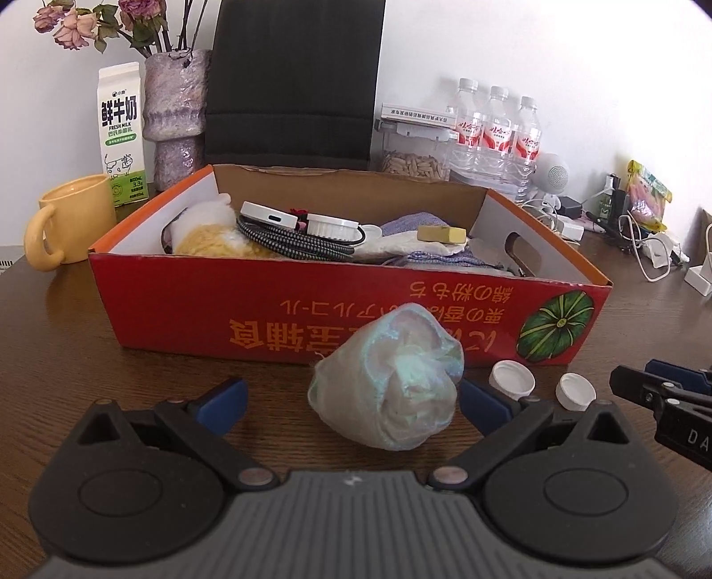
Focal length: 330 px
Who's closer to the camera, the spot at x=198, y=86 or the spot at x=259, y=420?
spot at x=259, y=420

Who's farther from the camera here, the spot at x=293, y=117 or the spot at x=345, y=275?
spot at x=293, y=117

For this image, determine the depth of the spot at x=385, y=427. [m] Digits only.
0.120

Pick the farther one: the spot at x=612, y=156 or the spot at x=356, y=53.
spot at x=612, y=156

